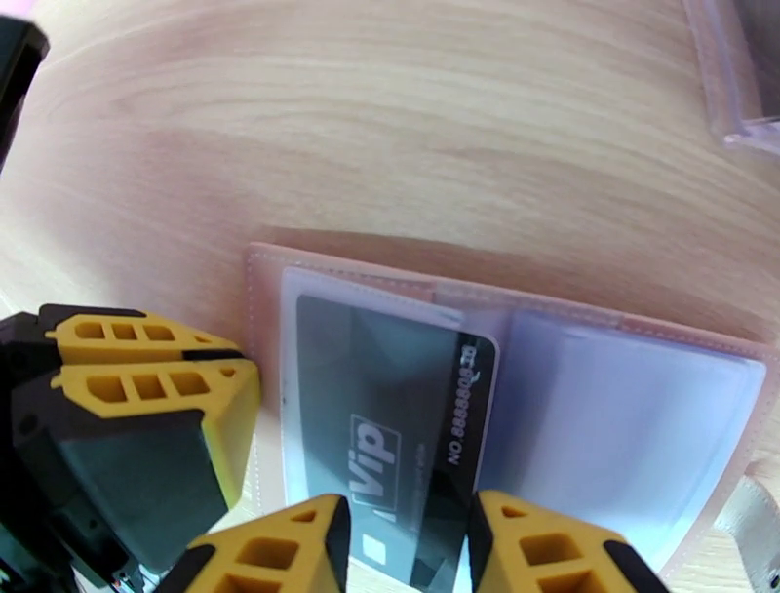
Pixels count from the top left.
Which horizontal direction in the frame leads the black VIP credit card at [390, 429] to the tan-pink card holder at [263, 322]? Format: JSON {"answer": "left"}
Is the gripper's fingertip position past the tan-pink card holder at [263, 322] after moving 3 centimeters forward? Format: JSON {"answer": false}
